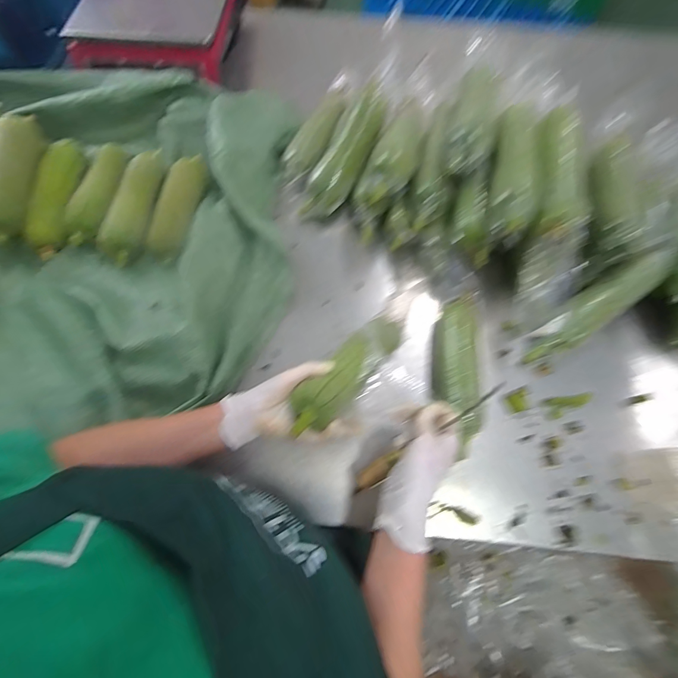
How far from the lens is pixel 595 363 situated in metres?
0.567

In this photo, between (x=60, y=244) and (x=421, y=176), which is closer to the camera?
(x=421, y=176)

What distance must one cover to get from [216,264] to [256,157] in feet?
0.751

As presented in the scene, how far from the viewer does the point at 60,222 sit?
1.943ft

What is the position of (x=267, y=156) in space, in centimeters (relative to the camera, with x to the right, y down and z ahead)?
(-13.1, -33.3, 66.6)

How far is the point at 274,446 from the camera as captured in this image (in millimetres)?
509

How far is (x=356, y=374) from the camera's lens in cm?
45.6

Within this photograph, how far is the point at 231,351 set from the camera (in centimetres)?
52.4

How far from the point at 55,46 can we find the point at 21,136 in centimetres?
30.6

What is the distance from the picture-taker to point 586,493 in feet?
1.610

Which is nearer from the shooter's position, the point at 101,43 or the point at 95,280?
the point at 95,280

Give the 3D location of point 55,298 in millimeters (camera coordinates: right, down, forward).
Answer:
(-442, -63, 567)

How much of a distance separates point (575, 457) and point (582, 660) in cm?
36.2

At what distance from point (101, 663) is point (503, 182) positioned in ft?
1.962

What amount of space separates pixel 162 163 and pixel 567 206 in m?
0.655

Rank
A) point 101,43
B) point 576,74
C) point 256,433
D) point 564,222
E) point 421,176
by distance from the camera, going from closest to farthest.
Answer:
point 256,433
point 564,222
point 421,176
point 101,43
point 576,74

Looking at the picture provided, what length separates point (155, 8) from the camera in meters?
0.697

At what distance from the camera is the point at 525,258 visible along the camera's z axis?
19.83 inches

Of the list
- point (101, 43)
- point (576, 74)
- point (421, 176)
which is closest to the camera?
point (421, 176)

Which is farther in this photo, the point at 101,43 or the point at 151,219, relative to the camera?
the point at 101,43

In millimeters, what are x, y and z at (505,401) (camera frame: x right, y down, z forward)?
(249, 94, 543)

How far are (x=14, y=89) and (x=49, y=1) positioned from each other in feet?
0.862

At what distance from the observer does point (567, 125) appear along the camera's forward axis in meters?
0.512
